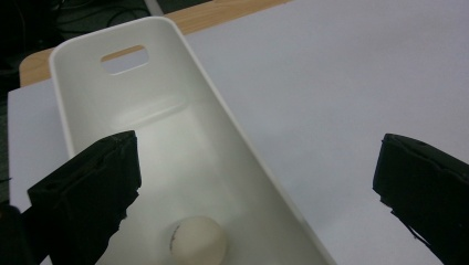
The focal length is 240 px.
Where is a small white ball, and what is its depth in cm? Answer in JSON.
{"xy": [197, 241], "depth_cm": 16.5}
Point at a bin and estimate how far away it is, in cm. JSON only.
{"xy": [165, 110], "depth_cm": 26.2}
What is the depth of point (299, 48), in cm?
31.8
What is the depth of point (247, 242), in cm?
19.2
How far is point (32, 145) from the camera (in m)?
0.244
